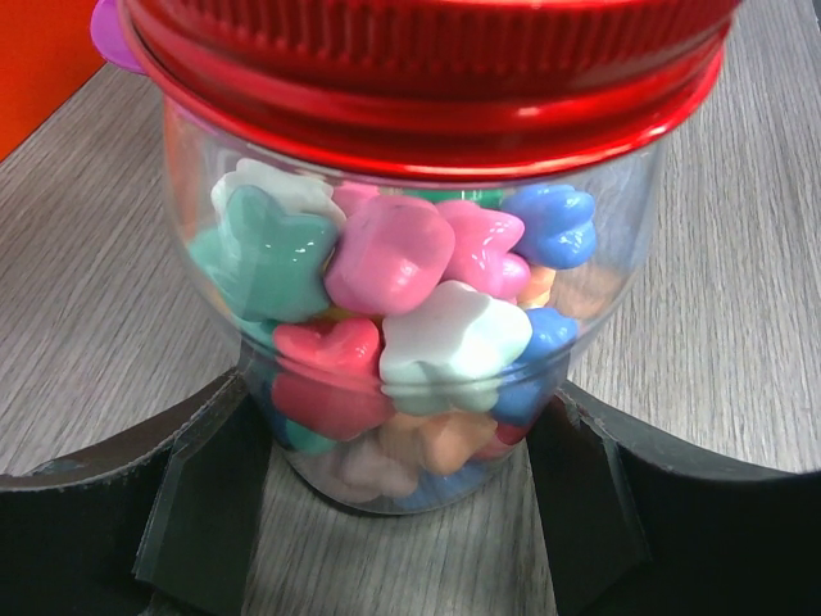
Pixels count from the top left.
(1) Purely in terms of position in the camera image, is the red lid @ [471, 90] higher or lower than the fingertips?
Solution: higher
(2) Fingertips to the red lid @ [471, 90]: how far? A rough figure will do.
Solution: 11 cm
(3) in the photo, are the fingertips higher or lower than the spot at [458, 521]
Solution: higher
